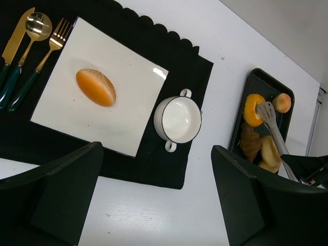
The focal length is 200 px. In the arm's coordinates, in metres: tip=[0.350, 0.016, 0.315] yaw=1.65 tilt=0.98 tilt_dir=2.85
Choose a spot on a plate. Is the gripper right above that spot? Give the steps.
Plate: at (130, 72)
Spot straight below the gripper: (93, 132)
Offset right in the image ≈ 0.075 m
Offset up in the image ≈ 0.129 m
Image right, in the arm's axes = (cos(yaw), sin(yaw)) = (cos(1.65), sin(1.65)) = (-0.079, 0.997)
Image up, in the arm's axes = (-sin(yaw), cos(yaw)) = (-0.997, -0.079)
Move = offset right × image right + offset up × image up = 0.075 × (-0.079, 0.997) + 0.129 × (-0.997, -0.079) = (-0.135, 0.065) m
New position = tip + move = (0.350, 0.016) + (-0.135, 0.065) = (0.215, 0.081) m
Distance to move = √((-0.135)² + 0.065²) = 0.150 m
Lined up (within 0.02 m)? 0.150 ≥ 0.02, so no
